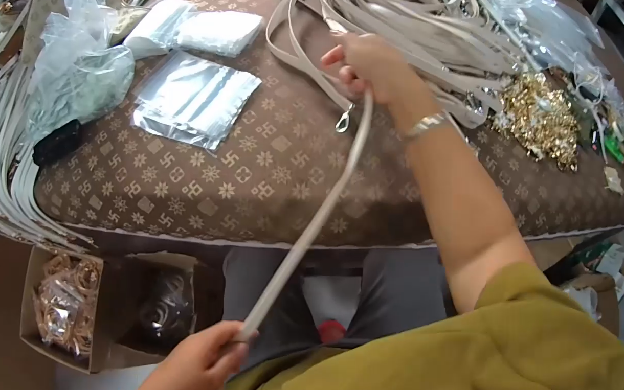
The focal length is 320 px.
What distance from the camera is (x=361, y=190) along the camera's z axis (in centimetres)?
39.0

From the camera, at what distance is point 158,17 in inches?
19.66

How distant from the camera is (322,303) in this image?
107.3 centimetres

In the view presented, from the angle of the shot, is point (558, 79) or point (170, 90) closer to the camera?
point (170, 90)

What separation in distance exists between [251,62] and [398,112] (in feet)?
0.946

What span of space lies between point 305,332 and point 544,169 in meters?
0.481

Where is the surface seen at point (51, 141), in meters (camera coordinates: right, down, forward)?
(-0.452, -0.088, 0.405)

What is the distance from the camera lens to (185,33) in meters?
0.473

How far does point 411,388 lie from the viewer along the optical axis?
20.2 centimetres

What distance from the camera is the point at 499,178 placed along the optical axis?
1.326 ft

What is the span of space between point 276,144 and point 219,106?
0.107 m

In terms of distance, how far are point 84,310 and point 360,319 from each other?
720 millimetres

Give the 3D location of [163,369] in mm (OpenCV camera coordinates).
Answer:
(-142, 174, 251)

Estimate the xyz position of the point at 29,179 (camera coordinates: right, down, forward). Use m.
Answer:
(-0.488, -0.019, 0.383)

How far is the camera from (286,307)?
1.528 feet

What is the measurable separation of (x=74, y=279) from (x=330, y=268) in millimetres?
817

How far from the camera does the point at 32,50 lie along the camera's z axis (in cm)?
39.8

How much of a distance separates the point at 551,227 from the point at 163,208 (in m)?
0.603

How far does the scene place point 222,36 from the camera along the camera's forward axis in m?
0.467
